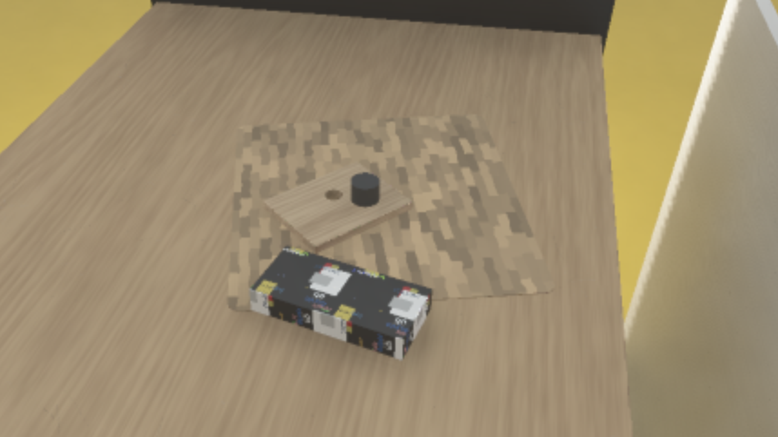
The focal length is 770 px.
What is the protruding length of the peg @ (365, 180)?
Approximately 2.6 centimeters

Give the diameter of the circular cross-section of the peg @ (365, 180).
Approximately 3.5 centimeters

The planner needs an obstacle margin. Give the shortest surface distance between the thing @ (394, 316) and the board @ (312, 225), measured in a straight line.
Approximately 3.1 centimeters

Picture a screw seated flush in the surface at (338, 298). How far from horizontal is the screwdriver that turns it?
Approximately 90 deg

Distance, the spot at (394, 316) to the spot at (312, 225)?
Approximately 19.2 centimeters

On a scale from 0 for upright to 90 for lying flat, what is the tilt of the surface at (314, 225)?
Approximately 90 deg

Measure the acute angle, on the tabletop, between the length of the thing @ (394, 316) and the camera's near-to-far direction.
Approximately 68 deg

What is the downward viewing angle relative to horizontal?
Approximately 37 deg

